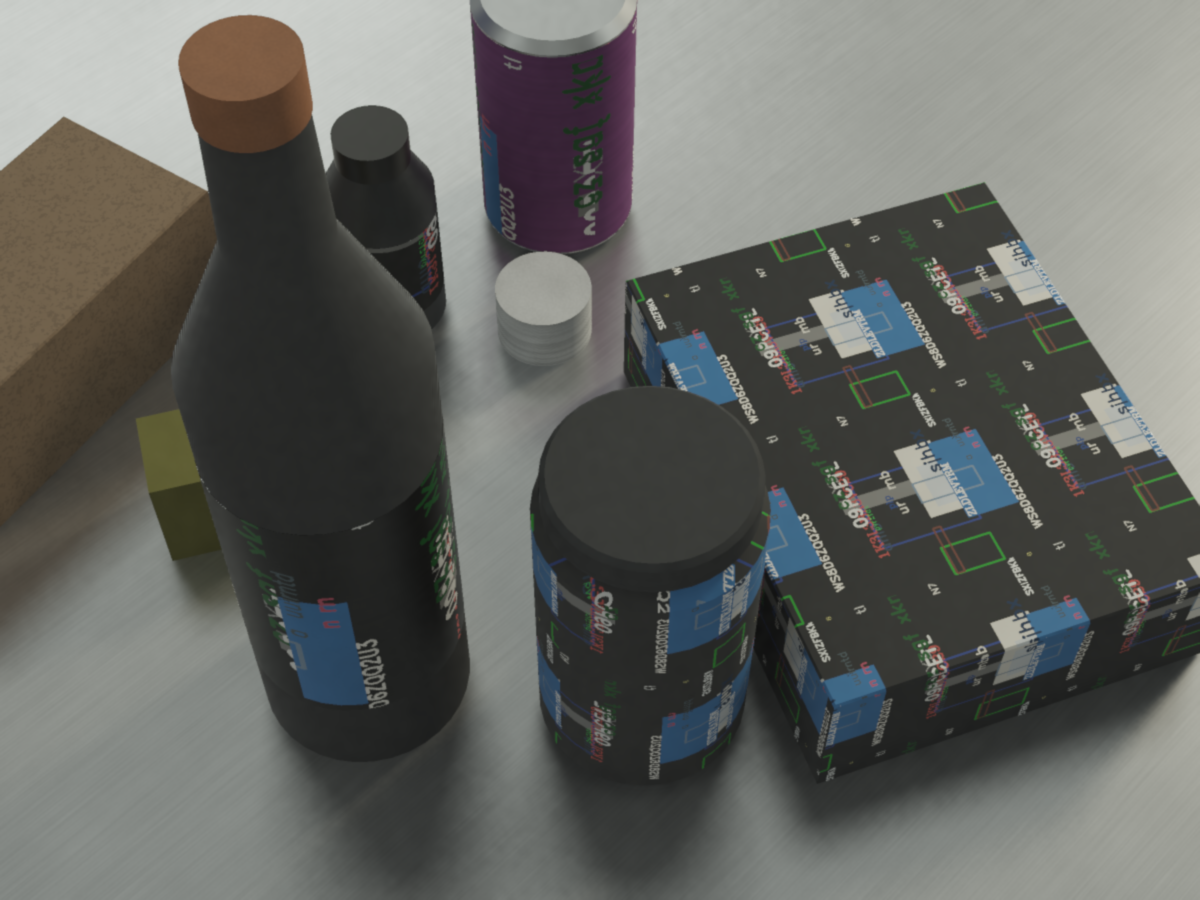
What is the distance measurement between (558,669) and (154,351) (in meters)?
0.25

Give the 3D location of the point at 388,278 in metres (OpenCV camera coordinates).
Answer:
(-0.060, -0.048, 0.520)

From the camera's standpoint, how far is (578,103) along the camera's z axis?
2.388 feet

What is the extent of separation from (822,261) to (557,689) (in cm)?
21.0

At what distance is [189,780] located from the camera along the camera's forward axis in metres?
0.66

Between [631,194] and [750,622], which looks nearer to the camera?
[750,622]

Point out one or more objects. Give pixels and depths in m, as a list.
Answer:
- cylinder (544, 308): 0.751 m
- jar (647, 581): 0.544 m

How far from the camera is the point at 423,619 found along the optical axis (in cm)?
60.4

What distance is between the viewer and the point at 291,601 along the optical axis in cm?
57.3

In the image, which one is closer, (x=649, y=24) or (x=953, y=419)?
(x=953, y=419)

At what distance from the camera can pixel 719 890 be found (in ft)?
2.08

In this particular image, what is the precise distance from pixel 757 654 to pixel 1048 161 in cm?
29.5

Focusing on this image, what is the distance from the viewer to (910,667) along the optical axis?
61.8cm

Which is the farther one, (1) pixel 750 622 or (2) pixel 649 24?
(2) pixel 649 24

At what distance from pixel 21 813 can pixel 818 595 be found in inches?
11.45

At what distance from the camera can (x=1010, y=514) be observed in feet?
2.14

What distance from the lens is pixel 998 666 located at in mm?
630

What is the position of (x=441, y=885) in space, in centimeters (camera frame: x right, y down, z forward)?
(-5.5, 15.0, 63.5)
